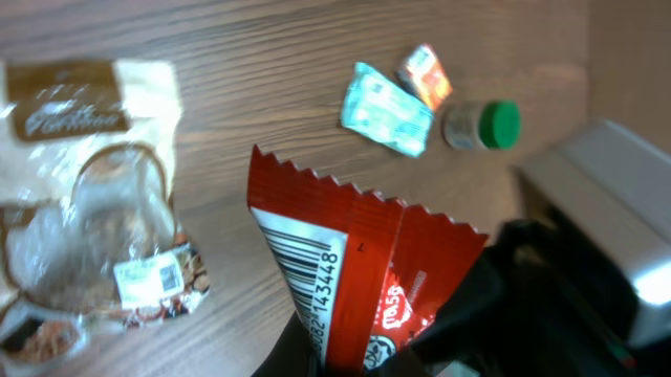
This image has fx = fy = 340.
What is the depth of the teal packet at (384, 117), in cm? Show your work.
Physical span ≈ 7.2 cm
Edges: (374, 140), (399, 88)
Span in pixels = √((399 − 374)² + (140 − 88)²) = 58 px
Distance = focal length × physical span / span in pixels = 340 × 7.2 / 58 = 42.2 cm
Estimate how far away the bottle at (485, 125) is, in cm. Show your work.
Physical span ≈ 10.1 cm
Edges: (444, 125), (520, 125)
Span in pixels = 520 − 444 = 76 px
Distance = focal length × physical span / span in pixels = 340 × 10.1 / 76 = 45.2 cm
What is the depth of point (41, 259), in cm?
24.9
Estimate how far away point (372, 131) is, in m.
0.412
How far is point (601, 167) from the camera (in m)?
0.074
